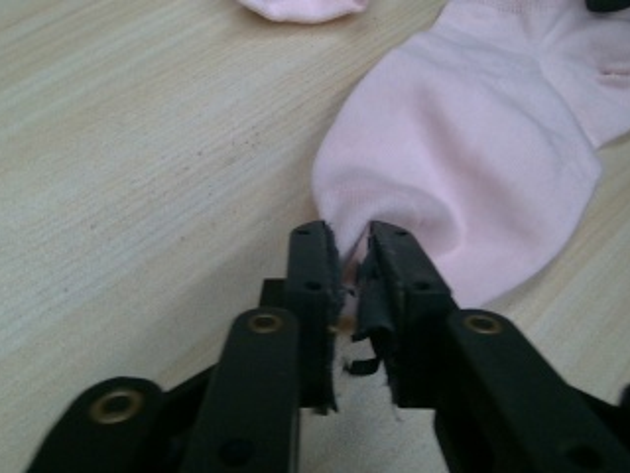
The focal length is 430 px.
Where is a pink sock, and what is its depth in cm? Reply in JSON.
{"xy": [485, 148], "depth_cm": 12.5}
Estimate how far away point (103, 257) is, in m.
0.12
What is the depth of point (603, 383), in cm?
13.4
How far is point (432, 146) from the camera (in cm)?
12.8
